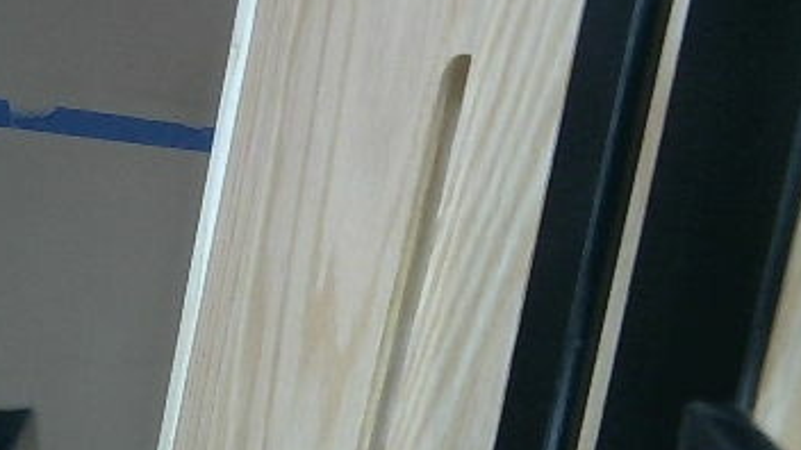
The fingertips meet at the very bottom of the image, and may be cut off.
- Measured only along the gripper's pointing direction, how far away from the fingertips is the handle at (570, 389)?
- Estimated 1.0cm.
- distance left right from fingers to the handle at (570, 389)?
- Estimate: 3.4cm to the right.
